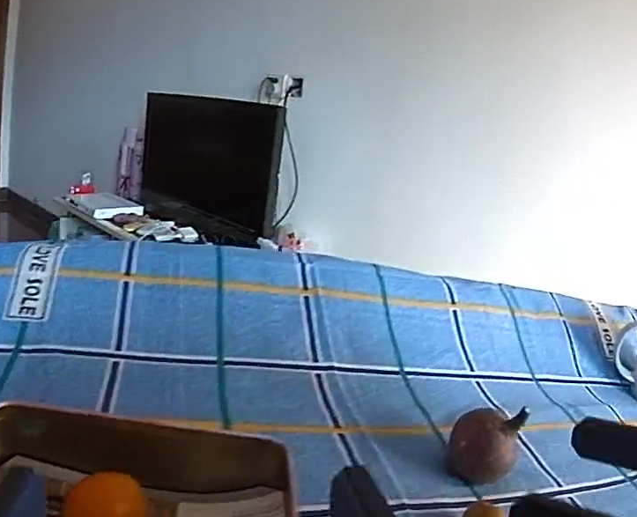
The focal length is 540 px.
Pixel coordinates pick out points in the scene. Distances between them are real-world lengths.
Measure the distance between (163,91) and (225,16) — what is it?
1.701 feet

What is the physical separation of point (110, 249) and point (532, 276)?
3.911 ft

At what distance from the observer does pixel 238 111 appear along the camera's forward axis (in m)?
1.774

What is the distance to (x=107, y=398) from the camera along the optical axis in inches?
12.83

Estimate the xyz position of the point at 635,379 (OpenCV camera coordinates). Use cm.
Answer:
(37.5, 11.8, 53.5)

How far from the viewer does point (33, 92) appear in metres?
3.462

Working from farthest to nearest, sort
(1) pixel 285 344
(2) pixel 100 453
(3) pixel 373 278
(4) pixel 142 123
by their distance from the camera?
(4) pixel 142 123
(3) pixel 373 278
(1) pixel 285 344
(2) pixel 100 453

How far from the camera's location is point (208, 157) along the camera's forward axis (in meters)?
1.904

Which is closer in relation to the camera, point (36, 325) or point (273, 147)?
point (36, 325)

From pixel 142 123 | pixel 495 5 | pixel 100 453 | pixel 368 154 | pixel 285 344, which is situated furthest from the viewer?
pixel 142 123

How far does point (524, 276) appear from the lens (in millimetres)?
1382

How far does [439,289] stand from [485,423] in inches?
9.02

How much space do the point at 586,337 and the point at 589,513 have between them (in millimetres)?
489

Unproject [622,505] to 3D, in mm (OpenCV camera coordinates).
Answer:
(235, 163, 321)

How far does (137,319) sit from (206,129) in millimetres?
1596

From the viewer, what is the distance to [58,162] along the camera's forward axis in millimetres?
3200

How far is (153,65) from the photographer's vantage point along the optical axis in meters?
2.386

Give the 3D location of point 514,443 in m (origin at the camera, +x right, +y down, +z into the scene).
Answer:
(0.131, 0.111, 0.317)

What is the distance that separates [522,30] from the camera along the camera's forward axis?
1291 mm

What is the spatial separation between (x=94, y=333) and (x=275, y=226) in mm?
1531

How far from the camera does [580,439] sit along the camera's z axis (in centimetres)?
19.9

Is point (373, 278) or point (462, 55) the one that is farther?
point (462, 55)

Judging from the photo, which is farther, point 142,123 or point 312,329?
point 142,123
